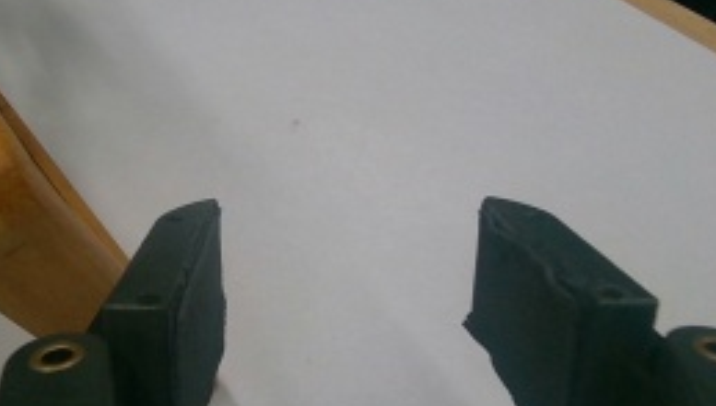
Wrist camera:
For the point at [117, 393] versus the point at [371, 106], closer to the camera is the point at [117, 393].
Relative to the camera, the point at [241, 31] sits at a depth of 13.5 inches.
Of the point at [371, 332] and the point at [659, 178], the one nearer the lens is the point at [371, 332].
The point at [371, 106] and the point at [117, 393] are 10.4 inches apart.
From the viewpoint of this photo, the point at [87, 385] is 2.3 inches away.
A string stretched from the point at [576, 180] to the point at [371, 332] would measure 5.6 inches.
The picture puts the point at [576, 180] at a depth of 11.9 inches.
